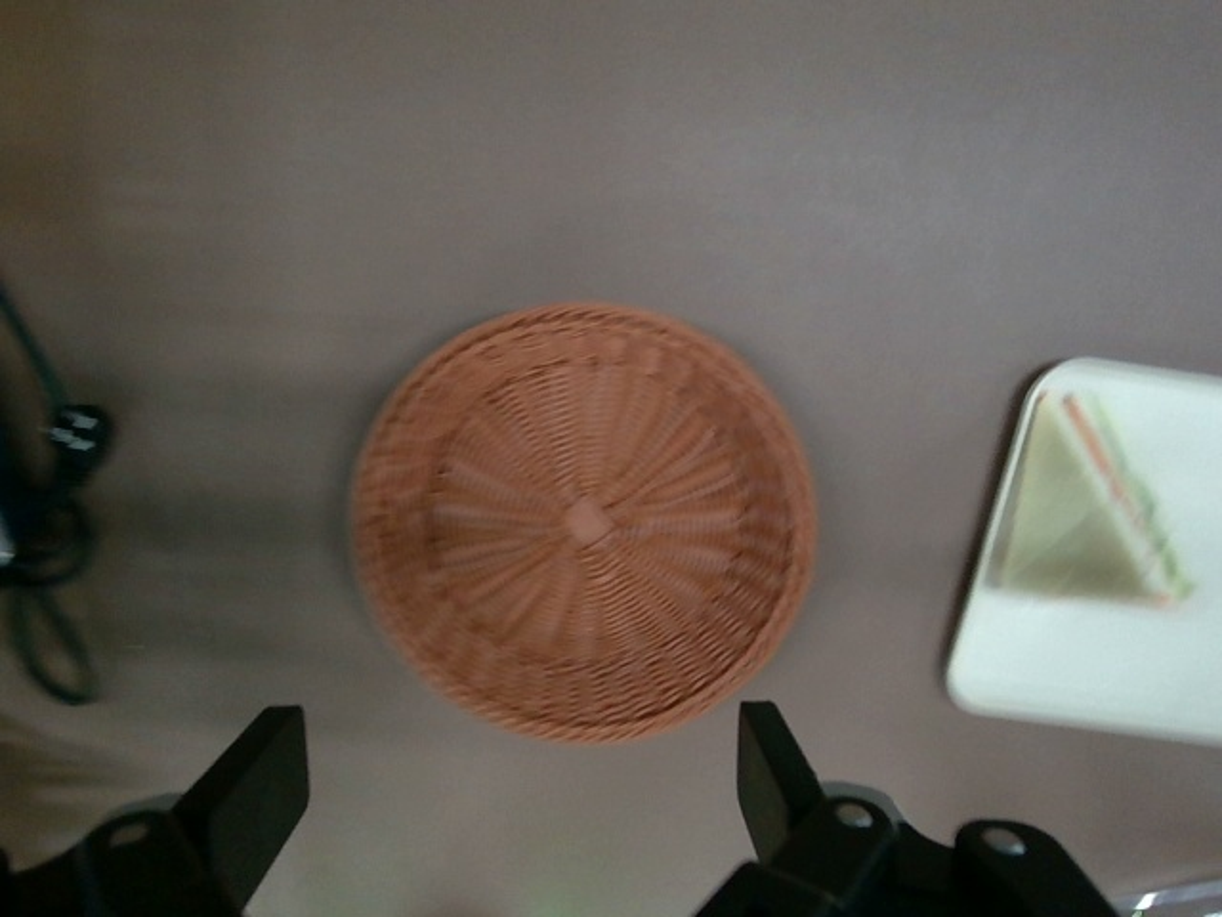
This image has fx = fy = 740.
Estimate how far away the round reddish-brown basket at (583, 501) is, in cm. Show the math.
True span ≈ 29.0 cm
Opposite edges: (402, 651), (766, 391)
Span in the image = sqrt((766 - 402)^2 + (651 - 391)^2) = 447 px
Depth = focal length * true span / span in the image = 740 * 29.0 / 447 = 48.0 cm
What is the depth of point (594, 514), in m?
0.511
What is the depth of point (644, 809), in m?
0.587
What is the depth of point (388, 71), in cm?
45.2
